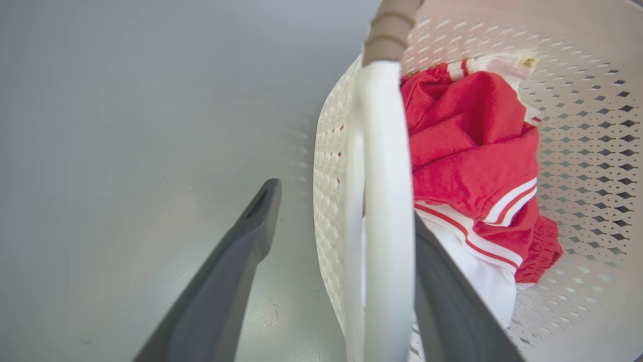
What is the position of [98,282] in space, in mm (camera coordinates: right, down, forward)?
(-156, 77, 163)

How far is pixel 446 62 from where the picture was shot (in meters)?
0.16

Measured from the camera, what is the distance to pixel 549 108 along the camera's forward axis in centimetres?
19.7

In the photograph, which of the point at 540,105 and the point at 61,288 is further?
the point at 540,105

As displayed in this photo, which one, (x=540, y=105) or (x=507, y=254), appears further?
(x=540, y=105)

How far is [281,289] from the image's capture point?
202 mm

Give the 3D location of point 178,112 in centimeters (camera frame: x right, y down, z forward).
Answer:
(-10.2, -4.3, 17.4)

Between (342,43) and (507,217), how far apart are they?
0.583ft

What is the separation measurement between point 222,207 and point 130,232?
6.4cm

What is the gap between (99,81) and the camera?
15.7cm

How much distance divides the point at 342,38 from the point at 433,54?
84 millimetres

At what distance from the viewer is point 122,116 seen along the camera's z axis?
0.16 metres

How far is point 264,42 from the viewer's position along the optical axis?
0.618 feet

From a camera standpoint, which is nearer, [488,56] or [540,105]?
[488,56]

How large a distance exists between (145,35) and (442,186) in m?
0.22

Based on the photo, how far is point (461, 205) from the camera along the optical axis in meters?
0.14

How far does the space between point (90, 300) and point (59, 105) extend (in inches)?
5.29

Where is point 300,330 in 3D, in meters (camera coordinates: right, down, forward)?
(-0.018, 0.137, 0.211)

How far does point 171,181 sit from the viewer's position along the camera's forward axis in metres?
0.18

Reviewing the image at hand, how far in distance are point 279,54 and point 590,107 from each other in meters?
0.25

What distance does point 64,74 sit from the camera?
0.492ft
